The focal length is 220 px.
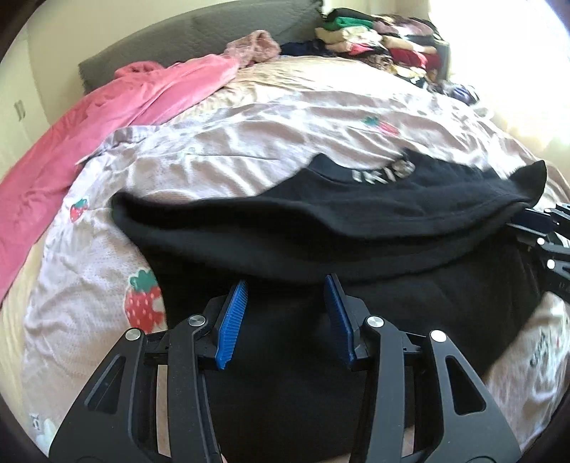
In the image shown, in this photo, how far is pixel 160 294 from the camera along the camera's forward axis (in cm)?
16.2

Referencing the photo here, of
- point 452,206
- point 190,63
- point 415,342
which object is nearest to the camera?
point 415,342

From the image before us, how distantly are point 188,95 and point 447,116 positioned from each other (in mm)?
759

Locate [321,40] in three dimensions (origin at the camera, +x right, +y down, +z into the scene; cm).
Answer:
(30.2, -150.8, 128.0)

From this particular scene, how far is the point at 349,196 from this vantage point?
201 millimetres

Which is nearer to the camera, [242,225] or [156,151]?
[242,225]

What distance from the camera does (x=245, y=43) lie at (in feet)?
3.53

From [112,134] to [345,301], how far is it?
2.014 ft

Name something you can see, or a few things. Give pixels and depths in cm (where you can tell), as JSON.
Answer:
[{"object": "strawberry-print bedcover", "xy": [249, 142], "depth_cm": 28.8}, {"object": "pink blanket", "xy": [89, 142]}]

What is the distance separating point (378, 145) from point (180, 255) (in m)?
0.28

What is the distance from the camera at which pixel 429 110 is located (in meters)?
0.40

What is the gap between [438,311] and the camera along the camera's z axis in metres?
0.12

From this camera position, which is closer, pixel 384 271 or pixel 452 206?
pixel 384 271

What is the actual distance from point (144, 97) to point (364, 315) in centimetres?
76.0

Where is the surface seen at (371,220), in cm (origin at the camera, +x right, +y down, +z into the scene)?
(7.1, -0.5, 17.0)

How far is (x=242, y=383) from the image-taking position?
0.360ft

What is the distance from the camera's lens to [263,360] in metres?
0.12

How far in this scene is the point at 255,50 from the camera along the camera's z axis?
1.09 m
